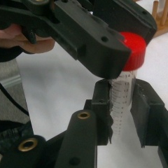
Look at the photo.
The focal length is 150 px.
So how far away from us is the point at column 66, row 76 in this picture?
29.0 cm
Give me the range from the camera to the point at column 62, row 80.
28.5 cm
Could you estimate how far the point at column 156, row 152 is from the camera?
17.3 cm
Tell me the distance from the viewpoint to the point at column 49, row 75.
30.1 cm
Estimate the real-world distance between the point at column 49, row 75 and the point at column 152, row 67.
19.1 cm
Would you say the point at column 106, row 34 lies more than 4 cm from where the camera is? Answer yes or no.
Yes
